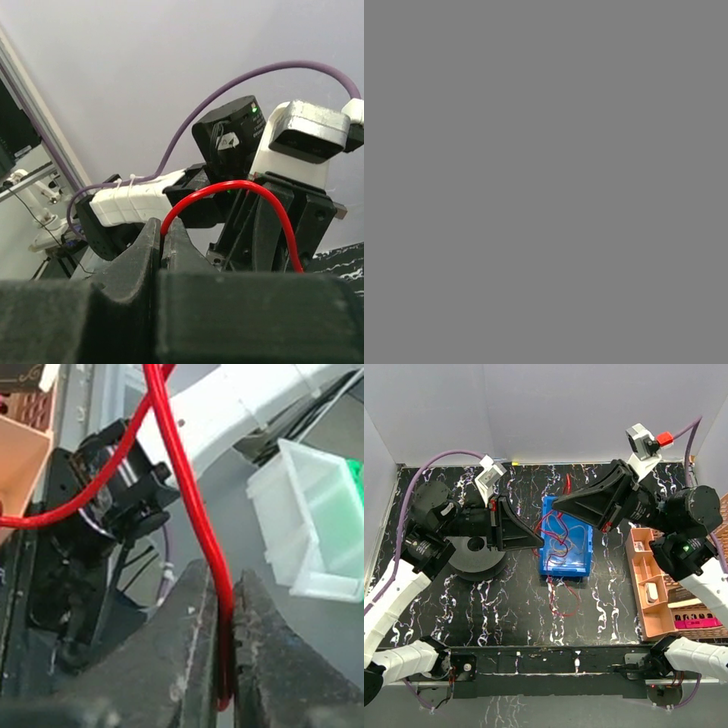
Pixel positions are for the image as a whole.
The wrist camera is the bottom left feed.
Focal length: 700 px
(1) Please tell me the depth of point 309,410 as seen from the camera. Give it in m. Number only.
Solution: 0.869
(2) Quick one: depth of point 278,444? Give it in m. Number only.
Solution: 0.830
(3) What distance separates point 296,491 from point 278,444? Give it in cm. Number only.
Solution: 6.7
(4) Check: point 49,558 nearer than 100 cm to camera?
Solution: Yes
